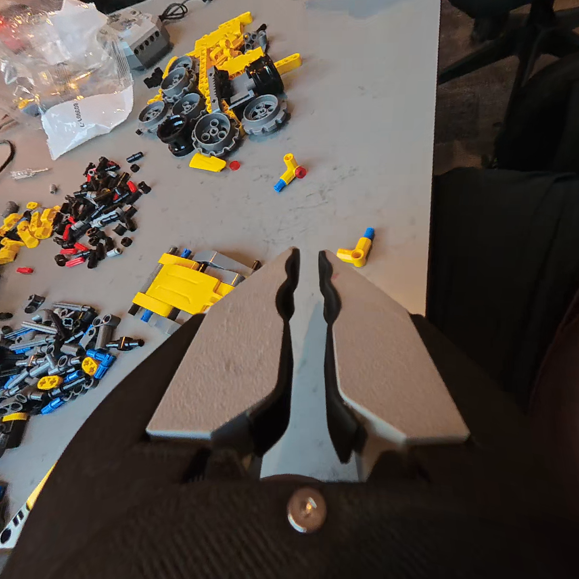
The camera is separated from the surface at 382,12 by 281 mm.
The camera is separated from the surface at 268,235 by 219 mm.
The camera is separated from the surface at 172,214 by 266 mm.
